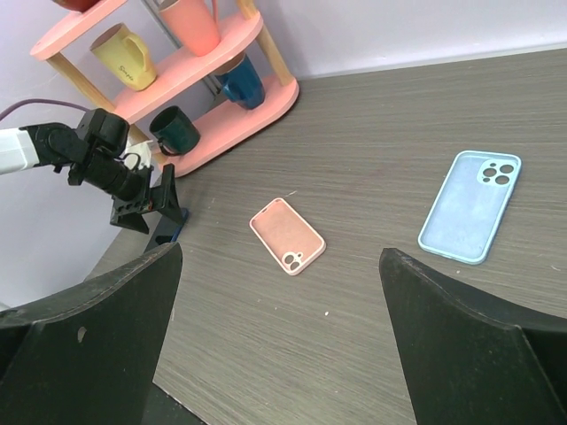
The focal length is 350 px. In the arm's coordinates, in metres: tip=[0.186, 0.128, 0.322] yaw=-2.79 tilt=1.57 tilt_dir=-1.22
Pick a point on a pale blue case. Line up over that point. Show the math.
Pale blue case: pixel (462, 225)
Spot straight below the gripper: (415, 398)
Offset right in the image ~ 0.103 m
Offset up in the image ~ 0.191 m
Image right, in the arm's axes = (cos(yaw), sin(yaw)) = (cos(-2.79), sin(-2.79)) = (-0.939, -0.344)
Image up, in the arm's axes = (-sin(yaw), cos(yaw)) = (0.344, -0.939)
Move = offset right * image right + offset up * image up = 0.103 * (-0.939, -0.344) + 0.191 * (0.344, -0.939) = (-0.031, -0.215) m
Goal = tip + move = (0.186, 0.128) + (-0.031, -0.215) = (0.155, -0.087) m
Length of the move = sqrt((-0.031)**2 + (-0.215)**2) = 0.217 m
Lined up before the move (within 0.02 m)? 0.217 >= 0.02, so no
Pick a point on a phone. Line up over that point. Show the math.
Phone: pixel (294, 243)
Spot straight below the gripper: (415, 398)
Offset right in the image ~ -0.134 m
Offset up in the image ~ 0.235 m
Image right, in the arm's axes = (cos(yaw), sin(yaw)) = (cos(-2.79), sin(-2.79)) = (-0.939, -0.344)
Image up, in the arm's axes = (-sin(yaw), cos(yaw)) = (0.344, -0.939)
Move = offset right * image right + offset up * image up = -0.134 * (-0.939, -0.344) + 0.235 * (0.344, -0.939) = (0.207, -0.175) m
Goal = tip + move = (0.186, 0.128) + (0.207, -0.175) = (0.393, -0.047) m
Length of the move = sqrt(0.207**2 + (-0.175)**2) = 0.271 m
Lined up before the move (within 0.02 m)? 0.271 >= 0.02, so no
